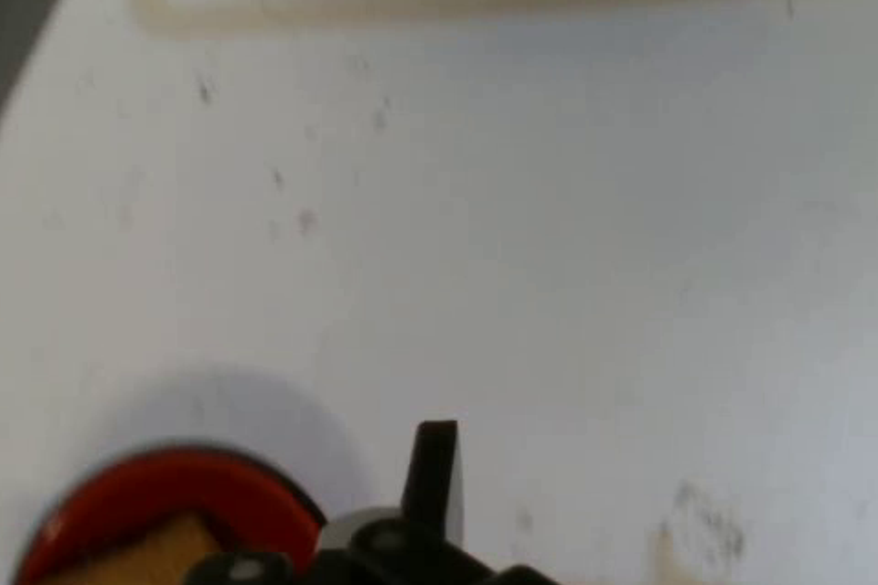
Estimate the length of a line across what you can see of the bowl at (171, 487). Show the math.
Real size ≈ 11.8 cm
Edges: (41, 525), (308, 496)
Size in pixels = sqrt((308 - 41)^2 + (525 - 496)^2) = 269 px
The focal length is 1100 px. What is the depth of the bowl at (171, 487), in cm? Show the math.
Depth = focal length * real size / size in pixels = 1100 * 11.8 / 269 = 48.3 cm
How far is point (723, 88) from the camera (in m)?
0.52
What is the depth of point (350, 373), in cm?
51.6
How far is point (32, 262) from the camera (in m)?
0.56
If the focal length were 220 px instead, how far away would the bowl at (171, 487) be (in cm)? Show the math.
Depth = focal length * real size / size in pixels = 220 * 11.8 / 269 = 9.7 cm
